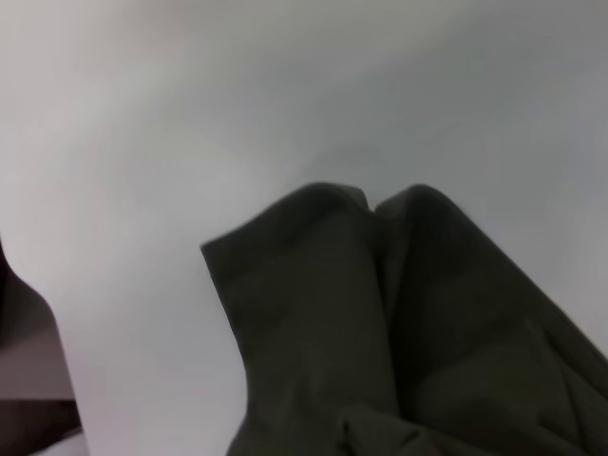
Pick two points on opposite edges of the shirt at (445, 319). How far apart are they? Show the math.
Real size ~ 17.4 cm
Edges: (228, 319), (569, 319)
Apparent size = 569 - 228 = 341 px
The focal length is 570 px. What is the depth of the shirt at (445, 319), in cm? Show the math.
Distance from the camera = focal length * real size / apparent size = 570 * 17.4 / 341 = 29.1 cm
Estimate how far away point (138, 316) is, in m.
0.348
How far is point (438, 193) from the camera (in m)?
0.310
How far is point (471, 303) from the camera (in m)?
0.290
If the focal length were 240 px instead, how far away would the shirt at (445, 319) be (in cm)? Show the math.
Distance from the camera = focal length * real size / apparent size = 240 * 17.4 / 341 = 12.2 cm
